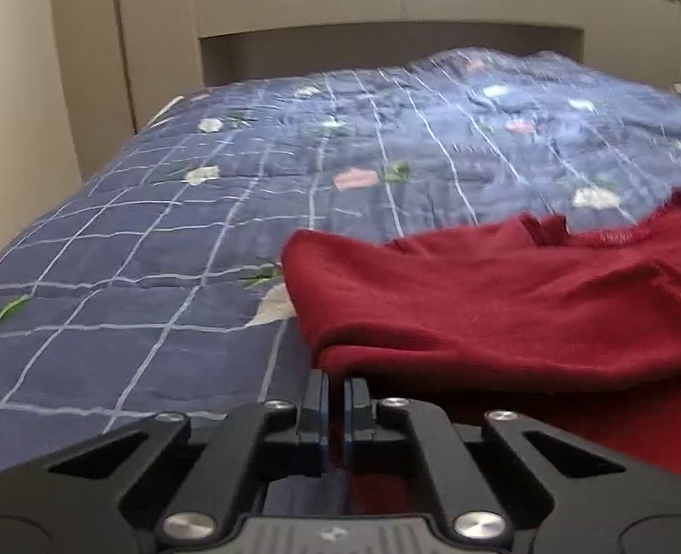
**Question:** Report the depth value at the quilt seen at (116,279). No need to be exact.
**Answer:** I'd estimate 31 centimetres.

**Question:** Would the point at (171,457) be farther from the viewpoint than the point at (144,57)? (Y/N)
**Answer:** N

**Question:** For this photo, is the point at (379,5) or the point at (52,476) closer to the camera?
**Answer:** The point at (52,476).

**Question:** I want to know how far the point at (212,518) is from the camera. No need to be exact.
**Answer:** Maybe 6 centimetres.

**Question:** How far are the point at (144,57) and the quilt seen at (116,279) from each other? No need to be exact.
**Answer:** Estimated: 151 centimetres.

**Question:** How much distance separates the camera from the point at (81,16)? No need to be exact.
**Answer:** Roughly 140 centimetres from the viewpoint.

